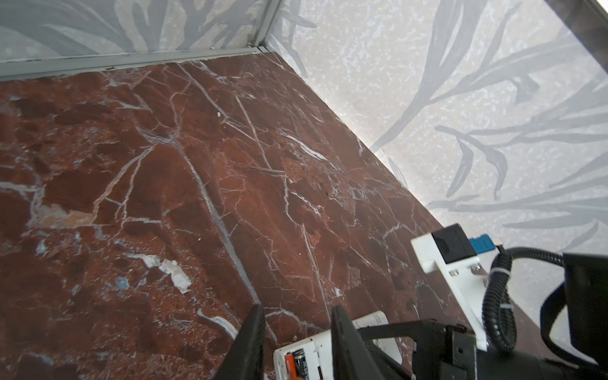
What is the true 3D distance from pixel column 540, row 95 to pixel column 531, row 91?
About 0.016m.
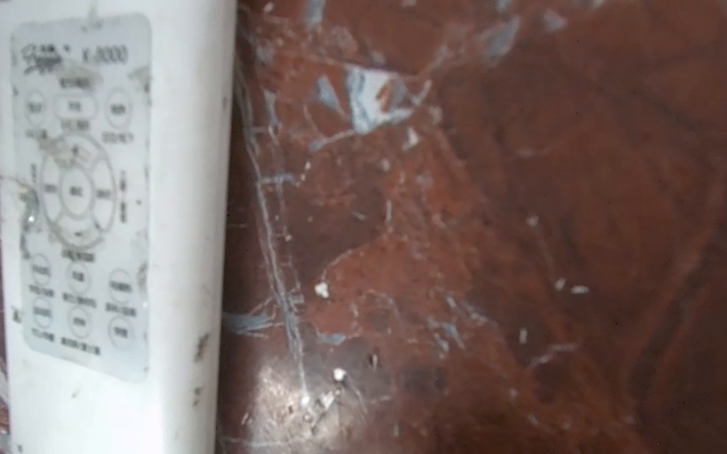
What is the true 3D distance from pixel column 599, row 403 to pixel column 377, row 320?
About 0.037m.
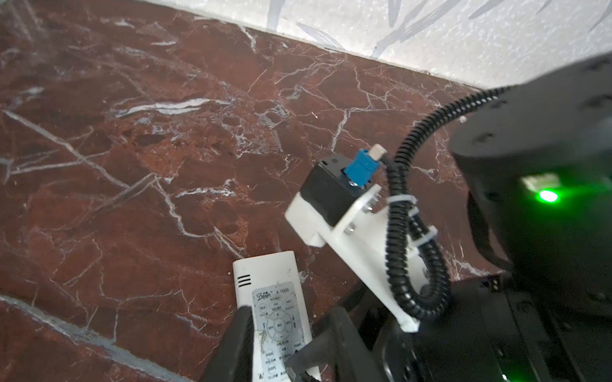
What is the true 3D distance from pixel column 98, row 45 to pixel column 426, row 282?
About 0.416m.
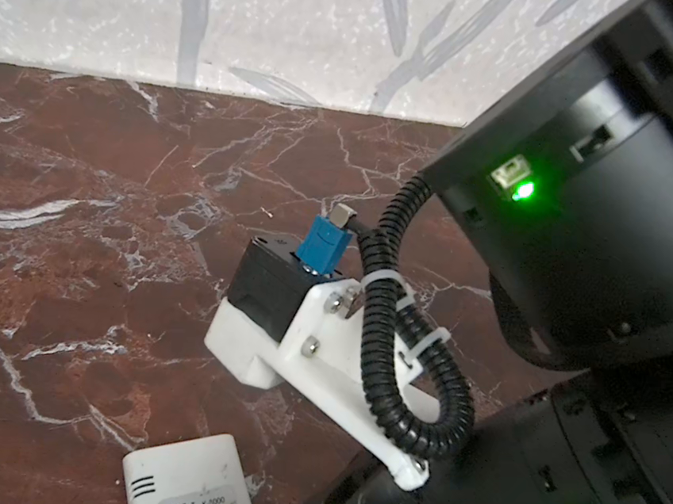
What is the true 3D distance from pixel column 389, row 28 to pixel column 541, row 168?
About 0.471m.
